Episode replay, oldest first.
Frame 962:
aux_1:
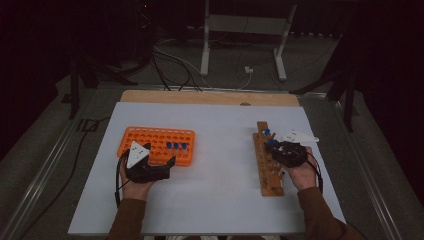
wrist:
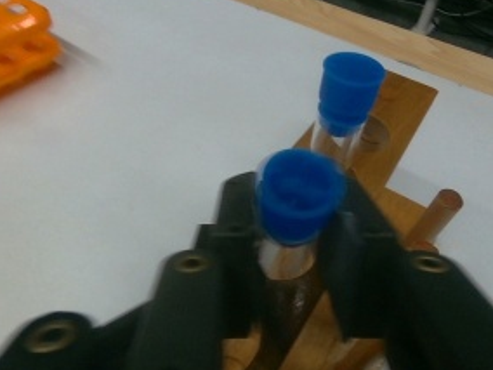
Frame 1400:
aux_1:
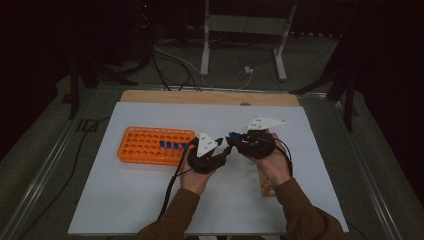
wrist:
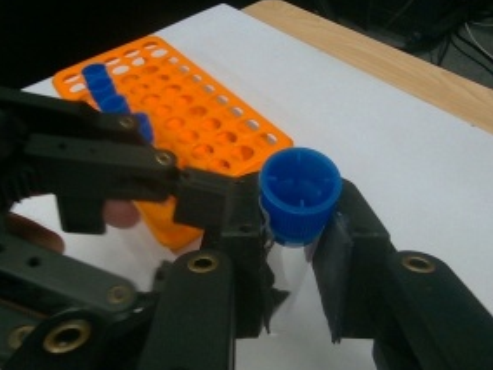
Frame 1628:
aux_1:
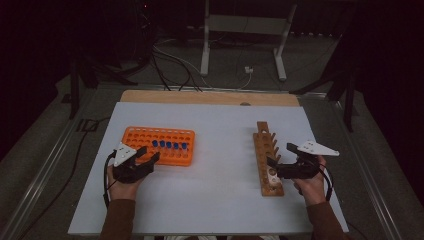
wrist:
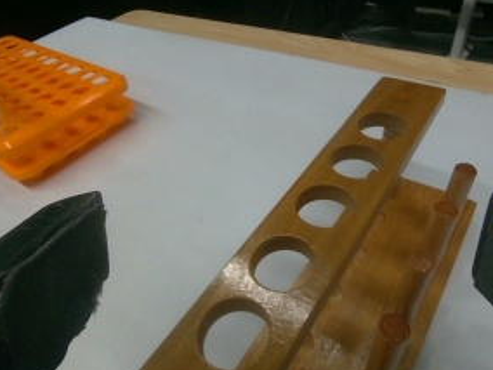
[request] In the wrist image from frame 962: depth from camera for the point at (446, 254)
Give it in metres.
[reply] 0.206 m.
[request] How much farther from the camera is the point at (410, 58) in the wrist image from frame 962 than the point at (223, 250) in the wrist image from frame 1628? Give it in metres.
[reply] 0.120 m.
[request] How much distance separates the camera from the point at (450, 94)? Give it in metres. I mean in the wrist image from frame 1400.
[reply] 0.422 m.
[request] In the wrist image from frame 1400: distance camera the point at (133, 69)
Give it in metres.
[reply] 0.379 m.
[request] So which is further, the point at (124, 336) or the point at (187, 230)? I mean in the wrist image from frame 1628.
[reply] The point at (187, 230).
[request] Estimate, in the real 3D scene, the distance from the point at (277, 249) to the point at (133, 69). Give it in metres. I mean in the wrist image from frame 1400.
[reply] 0.340 m.
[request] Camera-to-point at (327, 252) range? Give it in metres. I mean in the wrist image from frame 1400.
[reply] 0.085 m.
